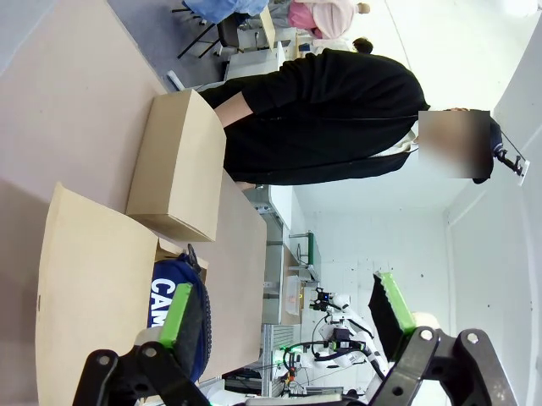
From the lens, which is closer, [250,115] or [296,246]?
[250,115]

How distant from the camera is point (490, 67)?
216.3 centimetres

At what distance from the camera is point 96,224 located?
0.290 meters

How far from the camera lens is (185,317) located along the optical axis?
0.110 meters

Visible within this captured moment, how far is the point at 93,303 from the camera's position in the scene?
0.272 m

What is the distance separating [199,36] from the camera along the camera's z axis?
6.854 ft

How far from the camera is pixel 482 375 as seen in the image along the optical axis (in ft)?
0.211

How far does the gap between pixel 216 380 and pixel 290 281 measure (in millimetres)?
1358

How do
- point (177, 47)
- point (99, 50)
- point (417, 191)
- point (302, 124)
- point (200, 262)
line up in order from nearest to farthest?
point (99, 50), point (200, 262), point (302, 124), point (177, 47), point (417, 191)

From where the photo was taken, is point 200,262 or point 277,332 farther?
point 277,332

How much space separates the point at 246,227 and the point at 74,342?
83.3cm

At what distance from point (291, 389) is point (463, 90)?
10.670 feet

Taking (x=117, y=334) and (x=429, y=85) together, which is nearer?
(x=117, y=334)

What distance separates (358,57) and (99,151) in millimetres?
634

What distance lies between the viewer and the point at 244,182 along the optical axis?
39.46 inches

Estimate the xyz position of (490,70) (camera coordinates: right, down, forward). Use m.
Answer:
(2.110, -1.313, 2.193)

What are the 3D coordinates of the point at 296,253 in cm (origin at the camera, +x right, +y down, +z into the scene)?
(21.5, 37.7, 249.8)

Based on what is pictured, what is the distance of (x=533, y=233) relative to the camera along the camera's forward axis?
1.993 metres

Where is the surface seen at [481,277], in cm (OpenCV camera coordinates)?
(232.8, 76.9, 277.5)

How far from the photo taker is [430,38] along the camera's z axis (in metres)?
2.135

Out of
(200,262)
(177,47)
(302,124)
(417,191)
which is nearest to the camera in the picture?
(200,262)

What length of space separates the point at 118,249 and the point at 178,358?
27.0cm

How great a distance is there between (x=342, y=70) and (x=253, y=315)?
880mm
